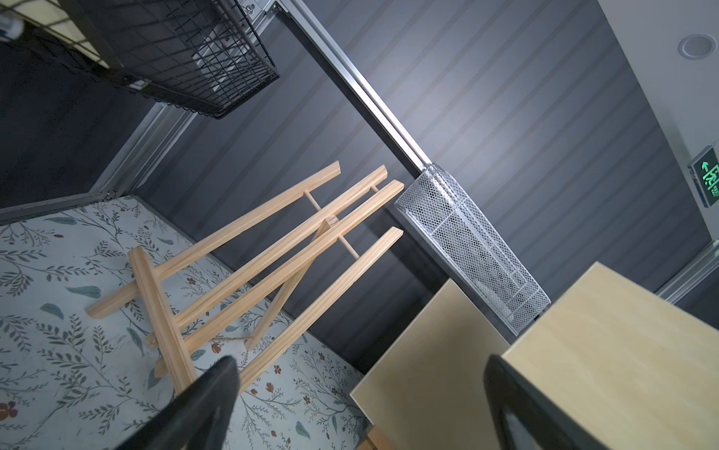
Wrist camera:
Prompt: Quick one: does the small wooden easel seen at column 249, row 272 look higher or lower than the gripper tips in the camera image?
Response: higher

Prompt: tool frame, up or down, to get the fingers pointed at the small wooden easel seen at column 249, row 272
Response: down

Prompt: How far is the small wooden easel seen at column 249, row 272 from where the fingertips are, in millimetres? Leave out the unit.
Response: 250

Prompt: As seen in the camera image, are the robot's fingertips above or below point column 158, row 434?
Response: above

